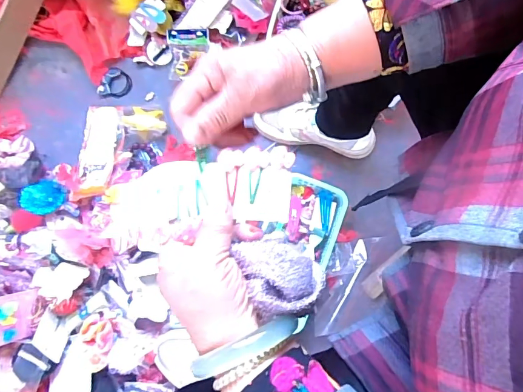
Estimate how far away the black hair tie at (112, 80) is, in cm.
83.7
